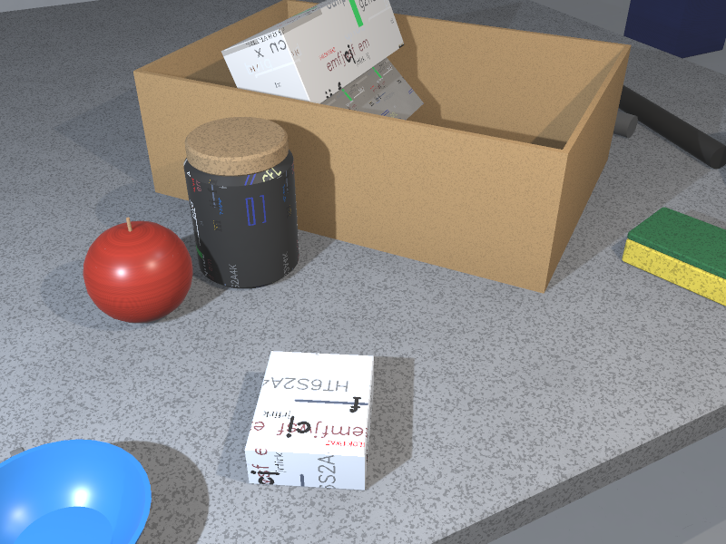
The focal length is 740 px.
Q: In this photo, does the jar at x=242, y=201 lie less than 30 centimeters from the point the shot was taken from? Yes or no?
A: No.
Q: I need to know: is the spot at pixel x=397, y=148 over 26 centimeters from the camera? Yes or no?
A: Yes.
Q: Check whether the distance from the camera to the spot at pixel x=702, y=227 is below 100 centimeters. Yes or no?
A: Yes.
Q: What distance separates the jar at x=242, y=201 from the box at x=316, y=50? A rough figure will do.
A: 18 centimeters.
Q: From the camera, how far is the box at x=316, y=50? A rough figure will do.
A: 63 centimeters.
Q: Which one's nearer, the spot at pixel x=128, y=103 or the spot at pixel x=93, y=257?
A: The spot at pixel x=93, y=257.
